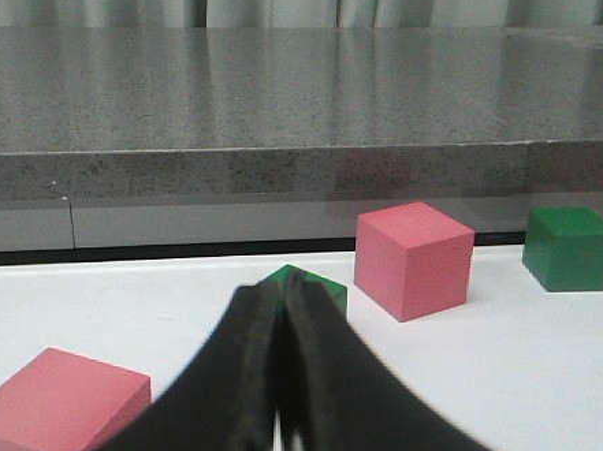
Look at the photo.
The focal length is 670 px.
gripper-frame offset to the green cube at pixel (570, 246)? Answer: 21.6 cm right / 14.8 cm down / 34.0 cm forward.
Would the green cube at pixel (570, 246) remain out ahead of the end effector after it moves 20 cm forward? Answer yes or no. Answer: Yes.
